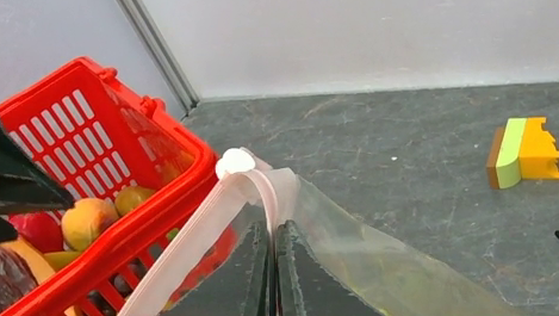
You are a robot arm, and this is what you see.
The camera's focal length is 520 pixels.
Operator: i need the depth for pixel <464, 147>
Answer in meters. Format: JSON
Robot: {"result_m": 0.612}
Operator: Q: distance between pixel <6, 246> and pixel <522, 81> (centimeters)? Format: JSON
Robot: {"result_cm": 66.3}
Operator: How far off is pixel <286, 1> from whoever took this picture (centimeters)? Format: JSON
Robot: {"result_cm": 80.2}
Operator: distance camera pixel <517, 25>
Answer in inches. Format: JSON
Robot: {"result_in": 25.5}
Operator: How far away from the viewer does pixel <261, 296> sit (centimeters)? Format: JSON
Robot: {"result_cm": 9.2}
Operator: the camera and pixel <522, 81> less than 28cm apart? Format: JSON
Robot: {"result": false}
